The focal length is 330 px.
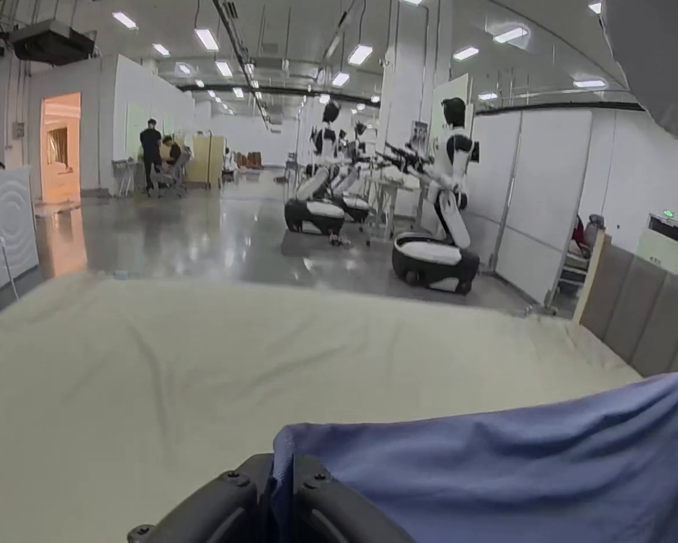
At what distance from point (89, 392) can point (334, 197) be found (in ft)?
15.610

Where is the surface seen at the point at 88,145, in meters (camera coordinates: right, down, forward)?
(-5.089, -2.904, 5.310)

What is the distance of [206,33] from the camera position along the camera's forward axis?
18.165ft

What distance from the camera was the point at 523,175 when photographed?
10.013ft

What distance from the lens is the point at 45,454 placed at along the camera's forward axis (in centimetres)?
27.2

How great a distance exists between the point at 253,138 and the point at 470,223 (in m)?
5.434

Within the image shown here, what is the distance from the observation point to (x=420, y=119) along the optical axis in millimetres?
5695

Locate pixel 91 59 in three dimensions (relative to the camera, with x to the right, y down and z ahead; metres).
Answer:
(-4.796, -4.727, 4.672)

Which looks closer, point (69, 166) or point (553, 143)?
point (553, 143)

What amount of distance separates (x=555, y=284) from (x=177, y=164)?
6.707m

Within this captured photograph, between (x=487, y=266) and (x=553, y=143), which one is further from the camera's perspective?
(x=487, y=266)

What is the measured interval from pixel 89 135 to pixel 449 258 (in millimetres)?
7155

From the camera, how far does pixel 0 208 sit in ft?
4.663

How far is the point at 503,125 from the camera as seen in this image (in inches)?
132.35

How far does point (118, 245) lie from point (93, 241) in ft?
1.327

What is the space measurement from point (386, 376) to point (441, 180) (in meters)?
2.077

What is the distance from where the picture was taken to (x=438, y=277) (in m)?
2.608

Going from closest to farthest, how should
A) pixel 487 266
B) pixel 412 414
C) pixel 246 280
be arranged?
pixel 412 414, pixel 246 280, pixel 487 266

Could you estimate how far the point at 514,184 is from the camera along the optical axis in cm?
320.1

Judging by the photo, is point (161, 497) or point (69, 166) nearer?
point (161, 497)

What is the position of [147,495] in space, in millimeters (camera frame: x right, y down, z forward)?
(-221, 263, 281)

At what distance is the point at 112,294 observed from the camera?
75.5cm

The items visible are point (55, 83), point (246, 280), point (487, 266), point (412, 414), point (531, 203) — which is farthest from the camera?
point (55, 83)
